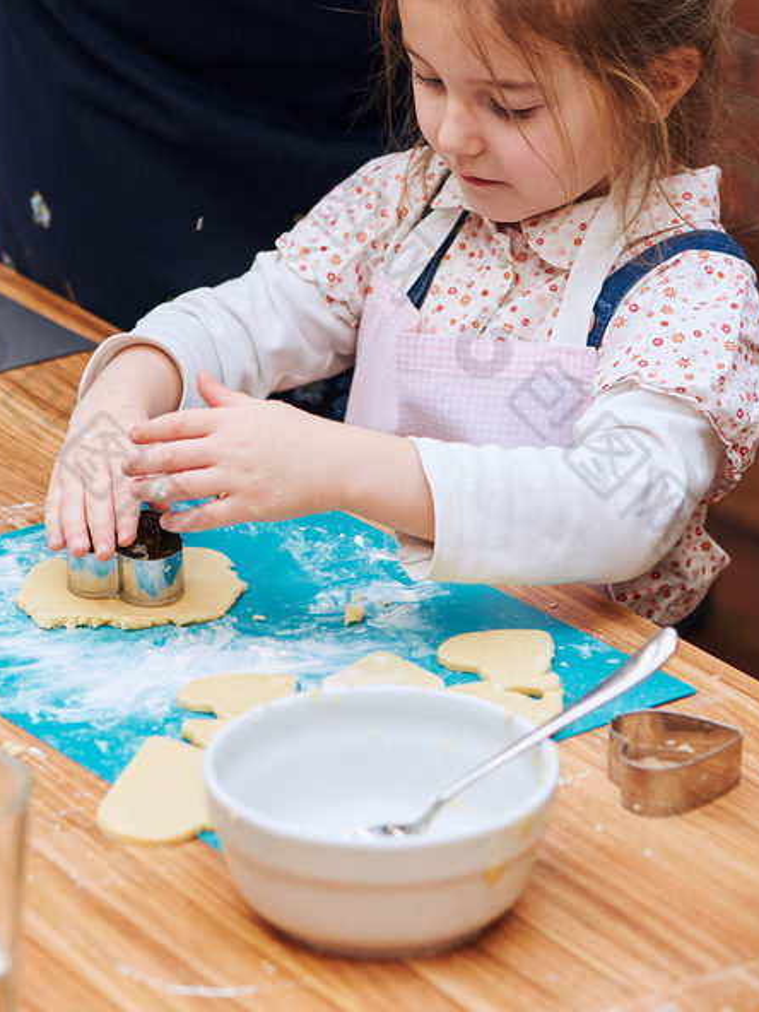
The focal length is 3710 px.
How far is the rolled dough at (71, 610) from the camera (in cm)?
187.4
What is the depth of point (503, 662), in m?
1.819
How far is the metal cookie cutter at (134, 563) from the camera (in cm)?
187.4
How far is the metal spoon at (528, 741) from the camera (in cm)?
166.8
